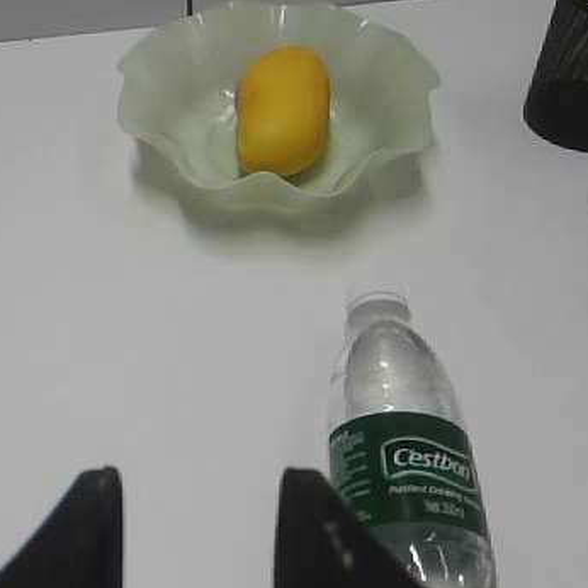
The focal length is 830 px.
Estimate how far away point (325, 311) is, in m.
0.478
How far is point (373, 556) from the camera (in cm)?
9.2
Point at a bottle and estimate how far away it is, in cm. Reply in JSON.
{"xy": [403, 471], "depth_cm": 34.3}
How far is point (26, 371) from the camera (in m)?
0.455
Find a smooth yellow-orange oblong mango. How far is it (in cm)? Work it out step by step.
Location: (286, 85)
Edge pixels: (238, 111), (328, 111)
Span in pixels = 328 − 238 = 90 px
Actual span ≈ 5.8 cm
Distance from the camera = focal length × actual span ÷ span in pixels = 830 × 5.8 ÷ 90 = 53.5 cm
